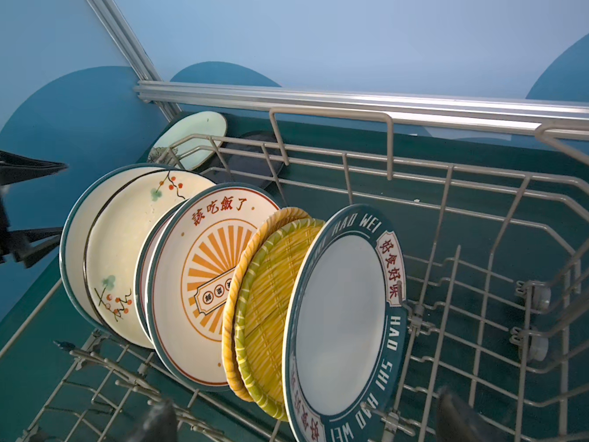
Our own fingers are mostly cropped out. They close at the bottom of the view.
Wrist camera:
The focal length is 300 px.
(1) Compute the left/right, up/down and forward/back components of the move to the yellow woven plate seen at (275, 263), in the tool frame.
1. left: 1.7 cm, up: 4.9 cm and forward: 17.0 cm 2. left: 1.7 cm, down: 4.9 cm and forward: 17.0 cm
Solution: 2.
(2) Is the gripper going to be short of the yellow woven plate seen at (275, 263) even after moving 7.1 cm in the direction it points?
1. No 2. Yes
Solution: 2.
